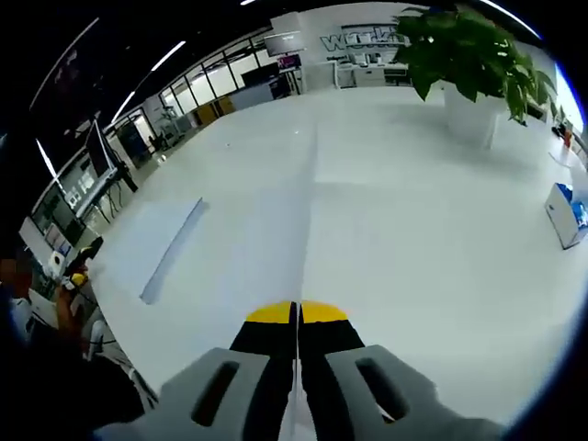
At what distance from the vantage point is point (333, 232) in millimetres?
221

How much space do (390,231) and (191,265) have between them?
26.5 cm

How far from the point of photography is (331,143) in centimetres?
37.9

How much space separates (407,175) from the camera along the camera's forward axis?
25.4cm

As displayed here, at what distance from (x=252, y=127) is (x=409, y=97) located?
0.622 metres

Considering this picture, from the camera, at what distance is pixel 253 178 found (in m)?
0.360

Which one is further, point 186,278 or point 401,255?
point 186,278

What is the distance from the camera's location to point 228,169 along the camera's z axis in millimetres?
430

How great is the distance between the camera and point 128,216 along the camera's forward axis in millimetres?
483

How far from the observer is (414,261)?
0.165 metres

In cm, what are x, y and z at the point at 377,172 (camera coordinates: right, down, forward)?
(12.8, -7.1, 27.7)

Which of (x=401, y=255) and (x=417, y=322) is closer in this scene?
(x=417, y=322)

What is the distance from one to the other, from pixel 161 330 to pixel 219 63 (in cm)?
623.2

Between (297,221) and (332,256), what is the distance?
0.235 feet

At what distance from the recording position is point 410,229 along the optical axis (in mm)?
192

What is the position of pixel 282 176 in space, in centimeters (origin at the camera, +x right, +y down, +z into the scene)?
(-2.1, -7.2, 33.5)

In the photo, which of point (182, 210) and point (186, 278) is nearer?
point (186, 278)
